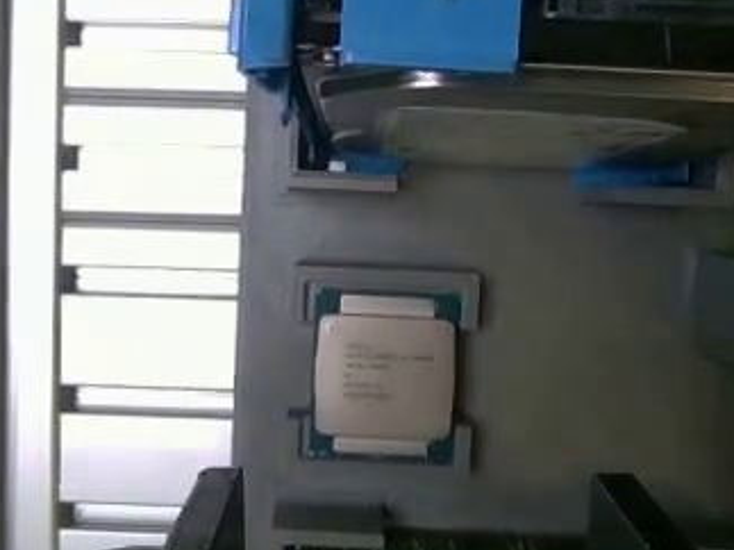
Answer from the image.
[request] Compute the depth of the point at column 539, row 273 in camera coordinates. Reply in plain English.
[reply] The estimated depth of the point at column 539, row 273 from the camera is 28.4 centimetres.
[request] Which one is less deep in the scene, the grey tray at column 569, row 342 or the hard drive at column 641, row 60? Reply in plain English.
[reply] Out of the grey tray at column 569, row 342 and the hard drive at column 641, row 60, closest to the camera is the hard drive.
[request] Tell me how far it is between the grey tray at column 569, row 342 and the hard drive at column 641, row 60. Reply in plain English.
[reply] A straight line from the grey tray at column 569, row 342 to the hard drive at column 641, row 60 would be 16.3 centimetres long.
